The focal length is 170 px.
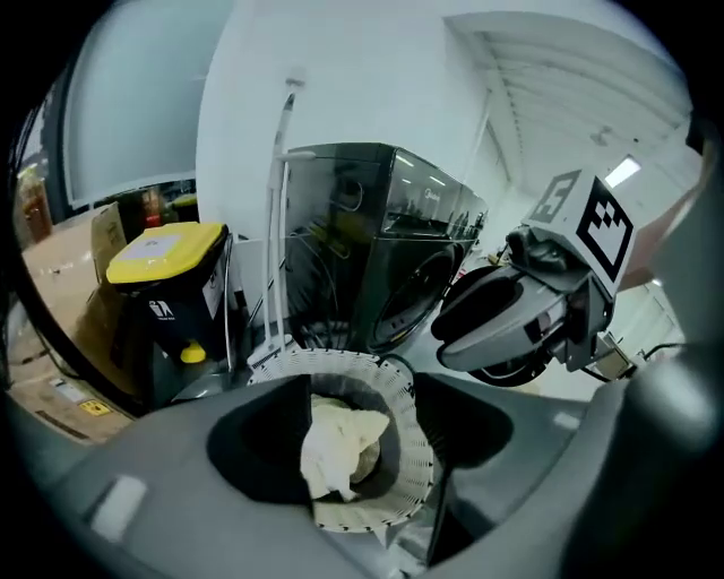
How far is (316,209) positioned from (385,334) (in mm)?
462

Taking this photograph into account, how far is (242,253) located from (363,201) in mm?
595

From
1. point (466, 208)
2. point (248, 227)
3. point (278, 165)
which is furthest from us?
point (248, 227)

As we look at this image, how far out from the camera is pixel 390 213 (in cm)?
24.2

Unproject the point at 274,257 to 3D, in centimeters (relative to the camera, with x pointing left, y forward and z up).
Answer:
(23.0, 40.6, 9.0)

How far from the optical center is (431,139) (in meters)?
1.023

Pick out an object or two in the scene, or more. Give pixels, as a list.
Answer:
- round white perforated plastic basket (410, 452)

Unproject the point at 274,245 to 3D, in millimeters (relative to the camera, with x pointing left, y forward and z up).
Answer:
(223, 390, 116)

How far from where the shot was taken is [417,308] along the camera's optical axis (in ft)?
2.324

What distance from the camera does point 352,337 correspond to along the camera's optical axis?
41.9 centimetres

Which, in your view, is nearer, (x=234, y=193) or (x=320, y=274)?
(x=320, y=274)

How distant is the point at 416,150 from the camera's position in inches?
40.21

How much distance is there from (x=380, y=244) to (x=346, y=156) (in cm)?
17.1

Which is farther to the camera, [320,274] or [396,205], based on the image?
[320,274]

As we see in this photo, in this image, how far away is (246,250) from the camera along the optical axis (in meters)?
0.594

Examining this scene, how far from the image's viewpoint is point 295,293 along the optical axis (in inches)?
26.90

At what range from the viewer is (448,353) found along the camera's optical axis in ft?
0.385

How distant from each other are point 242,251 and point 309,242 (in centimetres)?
36.0
